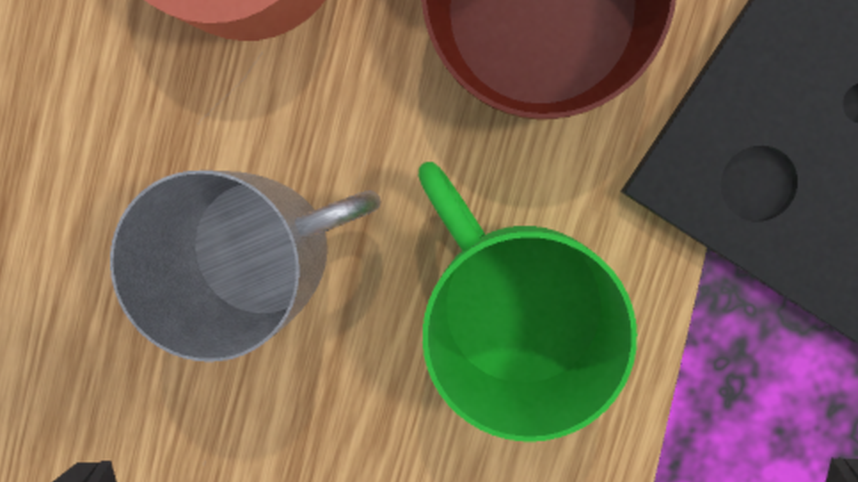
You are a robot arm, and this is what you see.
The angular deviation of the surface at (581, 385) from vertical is 3°.
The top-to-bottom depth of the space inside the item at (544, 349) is 7.1 centimetres.
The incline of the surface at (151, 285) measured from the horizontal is 88°.
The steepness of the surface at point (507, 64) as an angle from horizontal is 0°.
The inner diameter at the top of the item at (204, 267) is 7.8 centimetres.
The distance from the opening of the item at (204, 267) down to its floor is 7.5 centimetres.
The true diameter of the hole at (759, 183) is 3.6 centimetres.
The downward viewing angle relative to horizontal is 83°.
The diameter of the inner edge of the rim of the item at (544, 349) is 8.5 centimetres.
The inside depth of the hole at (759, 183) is 0.7 centimetres.
